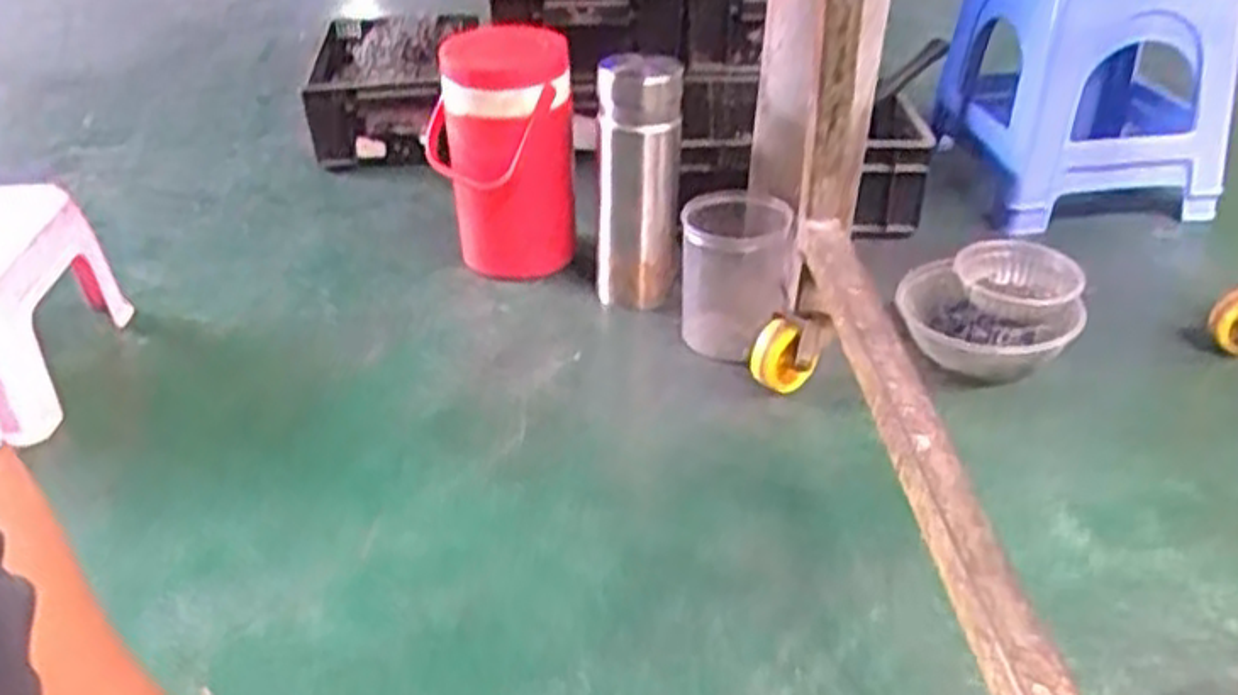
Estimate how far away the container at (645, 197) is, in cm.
108.7
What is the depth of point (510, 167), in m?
1.09
